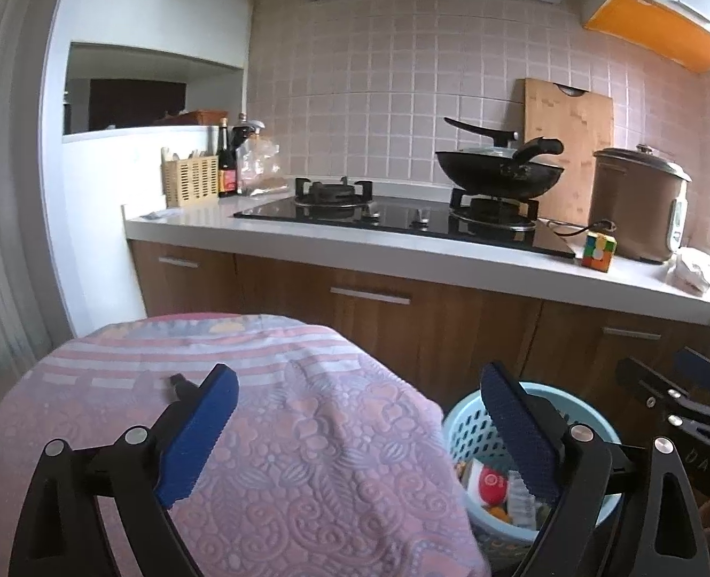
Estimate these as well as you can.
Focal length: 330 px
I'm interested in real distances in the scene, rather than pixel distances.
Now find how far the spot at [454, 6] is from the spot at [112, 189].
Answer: Around 1164mm.
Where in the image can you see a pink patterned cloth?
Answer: [275, 448]
